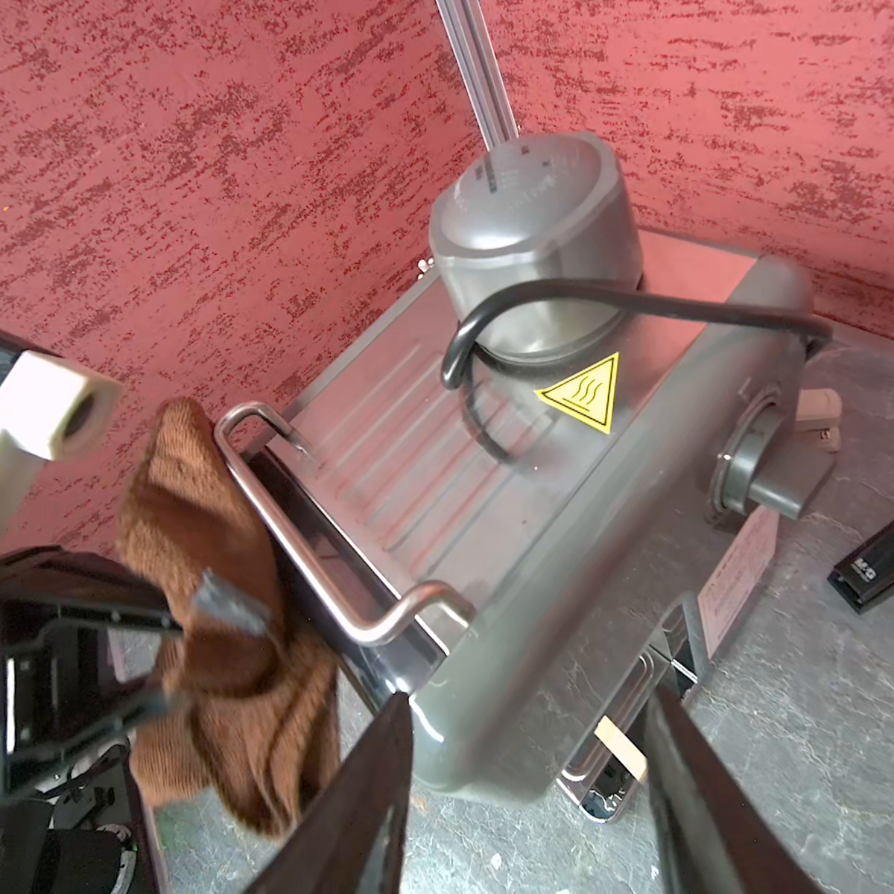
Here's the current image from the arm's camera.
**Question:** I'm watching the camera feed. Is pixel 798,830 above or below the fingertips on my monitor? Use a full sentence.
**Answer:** Pixel 798,830 appears below the fingertips in the frame.

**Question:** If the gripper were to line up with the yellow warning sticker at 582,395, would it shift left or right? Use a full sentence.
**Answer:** With the gripper as reference, the yellow warning sticker at 582,395 sits to the right.

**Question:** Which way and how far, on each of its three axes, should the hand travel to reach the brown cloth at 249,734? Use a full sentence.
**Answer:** The move that takes the tool tip to the brown cloth at 249,734, in its own frame, is 0.104 m left, 0.090 m down and 0.060 m forward.

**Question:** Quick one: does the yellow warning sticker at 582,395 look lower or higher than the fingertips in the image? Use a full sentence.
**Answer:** In the image, the yellow warning sticker at 582,395 appears higher than the fingertips.

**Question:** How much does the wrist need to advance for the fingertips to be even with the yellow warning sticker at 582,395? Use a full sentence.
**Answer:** Along where the gripper points, the separation between its tips and the yellow warning sticker at 582,395 is 0.099 m.

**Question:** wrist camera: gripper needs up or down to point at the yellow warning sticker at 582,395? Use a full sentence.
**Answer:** From the wrist cam's viewpoint, getting the tool on the yellow warning sticker at 582,395 means going up.

